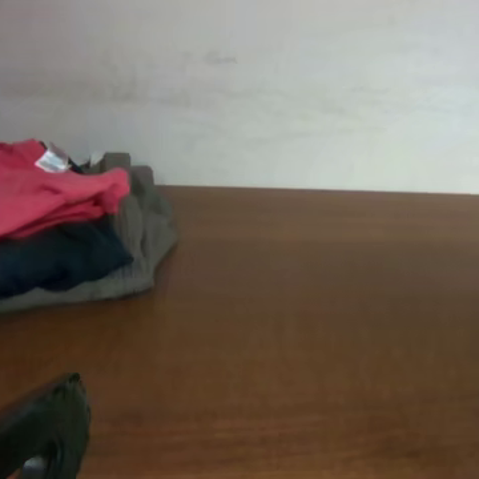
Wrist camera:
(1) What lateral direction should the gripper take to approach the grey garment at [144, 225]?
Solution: left
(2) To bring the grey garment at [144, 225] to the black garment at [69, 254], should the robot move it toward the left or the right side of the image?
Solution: left
